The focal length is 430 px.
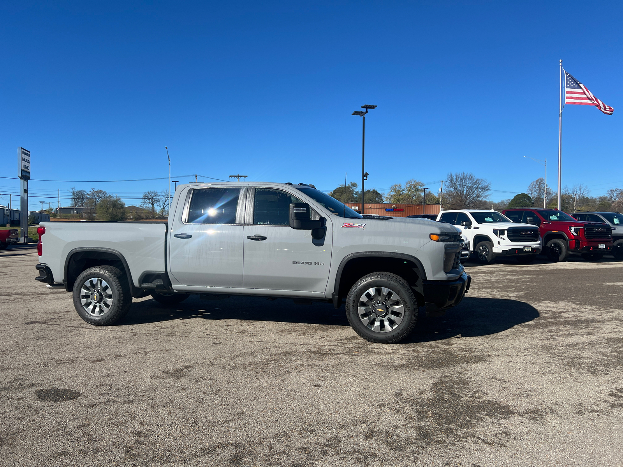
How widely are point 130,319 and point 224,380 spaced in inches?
122

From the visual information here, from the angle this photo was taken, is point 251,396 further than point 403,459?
Yes

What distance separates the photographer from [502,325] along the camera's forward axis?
605 cm

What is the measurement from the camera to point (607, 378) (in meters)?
4.05

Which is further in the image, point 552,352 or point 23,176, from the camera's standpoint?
point 23,176

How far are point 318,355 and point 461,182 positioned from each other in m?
80.1

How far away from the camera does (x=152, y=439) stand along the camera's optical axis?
296 centimetres

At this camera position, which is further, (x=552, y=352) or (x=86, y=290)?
(x=86, y=290)

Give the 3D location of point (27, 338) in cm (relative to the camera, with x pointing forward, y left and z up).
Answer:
(539, 359, -133)

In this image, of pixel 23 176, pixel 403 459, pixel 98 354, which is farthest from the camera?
pixel 23 176

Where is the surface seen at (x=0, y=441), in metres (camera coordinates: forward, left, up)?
(2.94, 2.14, -1.43)

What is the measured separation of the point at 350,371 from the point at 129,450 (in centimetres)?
214

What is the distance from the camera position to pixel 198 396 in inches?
143

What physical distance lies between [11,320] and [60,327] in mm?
1067

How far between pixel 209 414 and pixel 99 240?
144 inches

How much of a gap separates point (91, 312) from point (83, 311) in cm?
12

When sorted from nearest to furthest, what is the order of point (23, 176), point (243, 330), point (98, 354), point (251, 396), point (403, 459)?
point (403, 459)
point (251, 396)
point (98, 354)
point (243, 330)
point (23, 176)

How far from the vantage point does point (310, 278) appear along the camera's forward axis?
5293mm

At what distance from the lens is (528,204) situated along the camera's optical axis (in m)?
78.8

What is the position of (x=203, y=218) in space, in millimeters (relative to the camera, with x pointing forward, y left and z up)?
(5742, 1459, 207)

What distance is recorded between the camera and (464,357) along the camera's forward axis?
4664 mm

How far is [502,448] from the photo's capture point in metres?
2.85

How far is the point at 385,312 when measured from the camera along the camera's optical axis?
5.08 meters
